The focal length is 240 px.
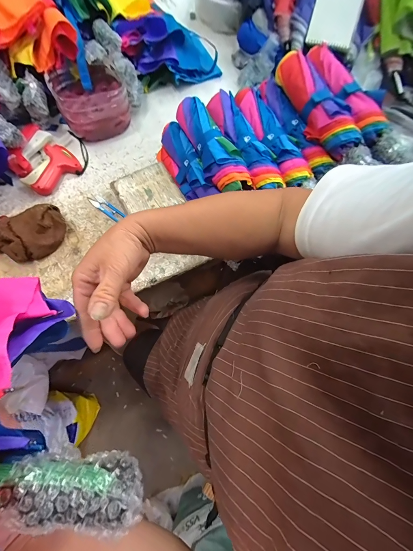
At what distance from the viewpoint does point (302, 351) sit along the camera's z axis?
0.189m

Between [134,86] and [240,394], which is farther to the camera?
[134,86]

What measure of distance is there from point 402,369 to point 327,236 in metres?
0.122

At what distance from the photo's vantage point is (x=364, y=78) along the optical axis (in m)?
0.625

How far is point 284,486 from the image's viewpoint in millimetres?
156

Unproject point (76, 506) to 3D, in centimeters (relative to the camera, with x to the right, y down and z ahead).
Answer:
(-7.9, 14.1, 14.8)

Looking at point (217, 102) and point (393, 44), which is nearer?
point (217, 102)

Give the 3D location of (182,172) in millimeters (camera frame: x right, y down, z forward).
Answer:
(-50, -215, 506)

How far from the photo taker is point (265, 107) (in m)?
0.484

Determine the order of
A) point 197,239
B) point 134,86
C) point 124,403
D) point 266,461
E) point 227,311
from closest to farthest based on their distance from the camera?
point 266,461 → point 197,239 → point 227,311 → point 134,86 → point 124,403

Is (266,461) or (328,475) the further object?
(266,461)

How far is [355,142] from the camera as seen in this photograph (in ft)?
1.333

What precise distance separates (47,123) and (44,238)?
0.340 metres

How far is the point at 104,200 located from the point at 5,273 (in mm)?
249

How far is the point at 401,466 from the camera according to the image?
0.452 feet

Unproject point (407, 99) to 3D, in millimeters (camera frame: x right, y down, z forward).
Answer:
(524, -458, 630)

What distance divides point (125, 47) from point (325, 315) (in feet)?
2.622

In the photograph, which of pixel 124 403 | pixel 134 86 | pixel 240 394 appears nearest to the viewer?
pixel 240 394

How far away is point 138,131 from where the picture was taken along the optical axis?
63.7 cm

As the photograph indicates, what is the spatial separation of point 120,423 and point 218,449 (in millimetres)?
1112

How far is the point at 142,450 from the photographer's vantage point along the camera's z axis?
1.084 m

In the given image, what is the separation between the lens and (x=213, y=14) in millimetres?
807

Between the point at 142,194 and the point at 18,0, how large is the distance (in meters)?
0.459
